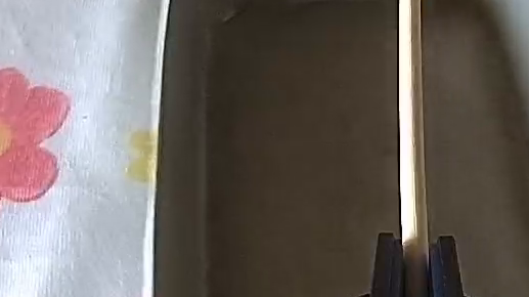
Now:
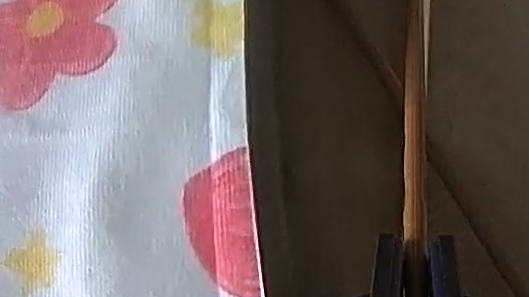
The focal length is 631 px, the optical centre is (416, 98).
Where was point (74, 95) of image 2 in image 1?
[17, 222]
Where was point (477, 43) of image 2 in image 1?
hidden
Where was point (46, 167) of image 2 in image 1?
out of view
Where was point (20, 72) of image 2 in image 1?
out of view
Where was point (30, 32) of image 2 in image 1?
out of view
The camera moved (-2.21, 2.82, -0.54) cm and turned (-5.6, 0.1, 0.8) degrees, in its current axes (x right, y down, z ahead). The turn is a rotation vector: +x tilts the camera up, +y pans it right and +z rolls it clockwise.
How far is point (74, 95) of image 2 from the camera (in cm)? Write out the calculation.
In image 1: (17, 222)
Lens distortion: too large to triangulate
Estimated depth: about 19.7 cm
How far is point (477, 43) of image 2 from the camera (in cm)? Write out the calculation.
In image 1: hidden, so can't triangulate
Estimated depth: about 22.4 cm
